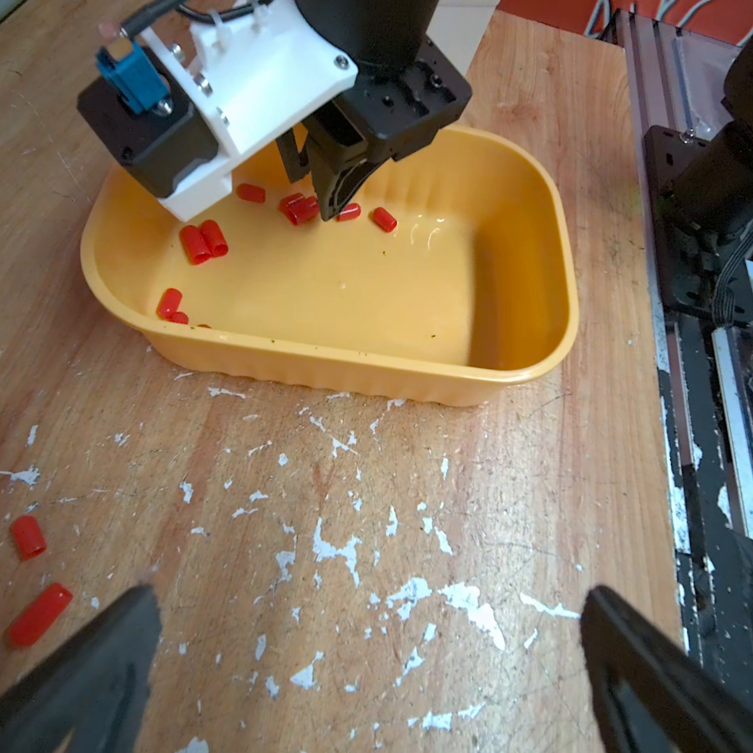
Say whether the arm needs to shift left or right to align with the yellow tray near (x=435, y=313). Answer in JSON. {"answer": "right"}
How far forward must the end effector still travel before its fingertips draw even with the yellow tray near (x=435, y=313) in mm? Roughly is fine. Answer in JSON. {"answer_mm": 207}
